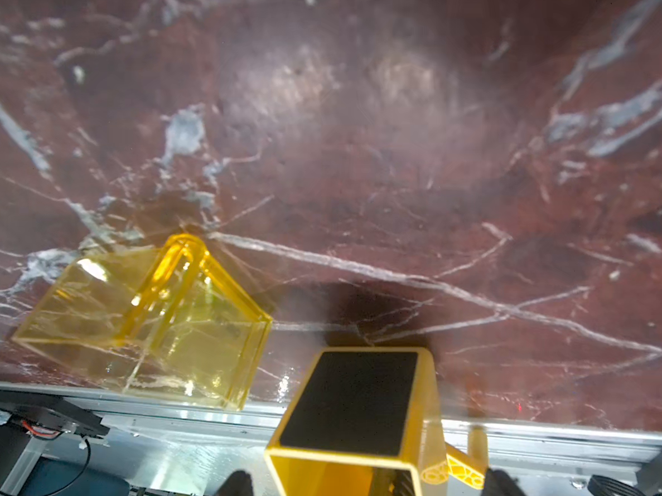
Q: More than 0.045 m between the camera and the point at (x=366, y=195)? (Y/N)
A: Y
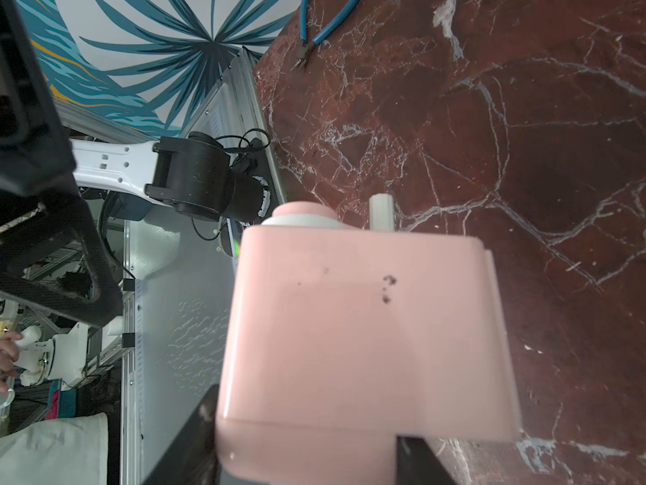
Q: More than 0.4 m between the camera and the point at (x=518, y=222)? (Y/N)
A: N
